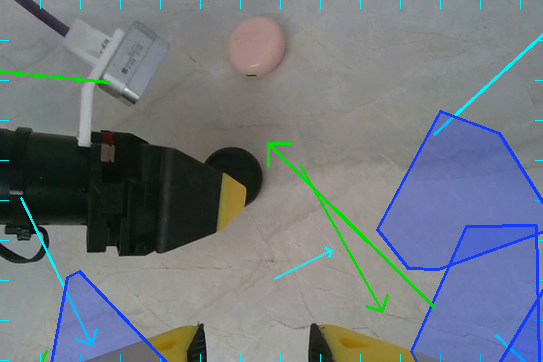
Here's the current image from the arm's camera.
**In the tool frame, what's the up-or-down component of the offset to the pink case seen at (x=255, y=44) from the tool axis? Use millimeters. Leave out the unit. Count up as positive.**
67

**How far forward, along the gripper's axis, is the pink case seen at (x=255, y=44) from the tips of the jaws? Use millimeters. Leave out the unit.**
247

